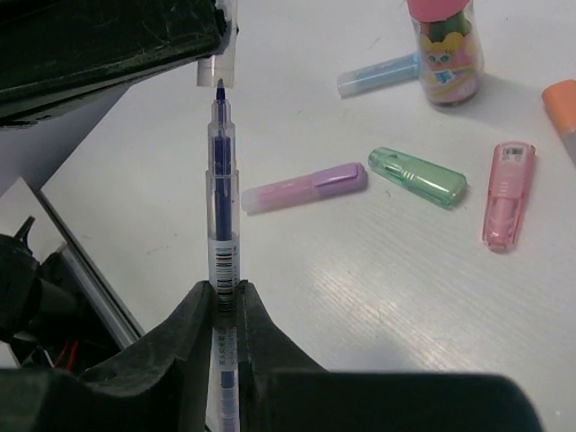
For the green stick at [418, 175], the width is 0.027 m.
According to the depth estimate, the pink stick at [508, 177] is 0.321 m from the camera.
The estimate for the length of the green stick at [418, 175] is 0.086 m.
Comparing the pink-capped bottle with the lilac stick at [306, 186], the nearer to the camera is the pink-capped bottle.
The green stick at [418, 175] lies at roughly 0.356 m from the camera.
